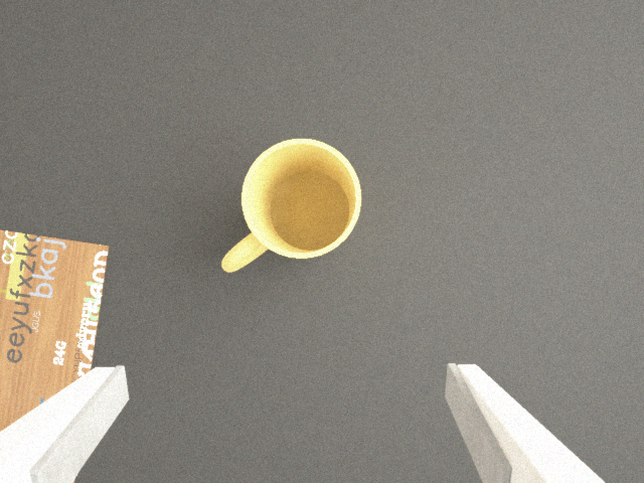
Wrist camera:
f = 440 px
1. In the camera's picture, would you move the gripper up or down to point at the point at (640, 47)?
up
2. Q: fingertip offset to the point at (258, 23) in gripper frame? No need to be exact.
left by 4 cm, then up by 14 cm, then forward by 30 cm
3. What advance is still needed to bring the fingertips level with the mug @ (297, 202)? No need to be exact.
25 cm
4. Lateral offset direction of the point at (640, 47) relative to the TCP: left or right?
right
